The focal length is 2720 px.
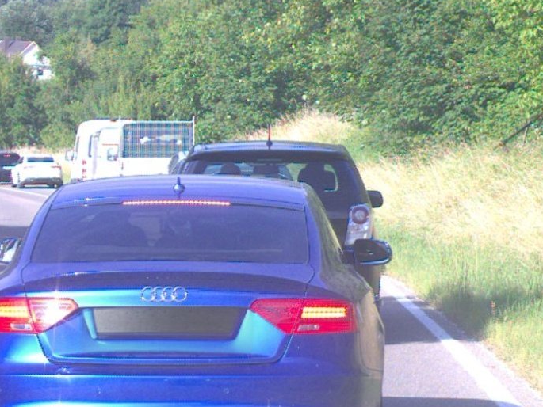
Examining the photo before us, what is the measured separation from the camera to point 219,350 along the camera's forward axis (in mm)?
10994

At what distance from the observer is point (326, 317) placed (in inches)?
432

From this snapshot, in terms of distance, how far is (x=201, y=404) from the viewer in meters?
10.8

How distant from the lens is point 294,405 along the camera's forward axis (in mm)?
10832

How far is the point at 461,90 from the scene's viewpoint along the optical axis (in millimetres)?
65878

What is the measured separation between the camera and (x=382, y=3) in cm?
7073

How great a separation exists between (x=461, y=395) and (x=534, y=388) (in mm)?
658

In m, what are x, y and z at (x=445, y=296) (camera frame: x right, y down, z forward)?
(1.83, 0.98, 28.64)

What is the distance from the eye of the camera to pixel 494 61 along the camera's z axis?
5456 cm

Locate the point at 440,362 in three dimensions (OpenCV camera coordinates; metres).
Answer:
(1.22, 1.14, 19.65)

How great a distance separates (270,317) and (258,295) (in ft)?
0.33

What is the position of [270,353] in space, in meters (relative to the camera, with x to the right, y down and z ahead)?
(0.00, 0.60, 10.90)

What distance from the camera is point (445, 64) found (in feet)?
215

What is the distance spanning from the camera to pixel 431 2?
6569 centimetres
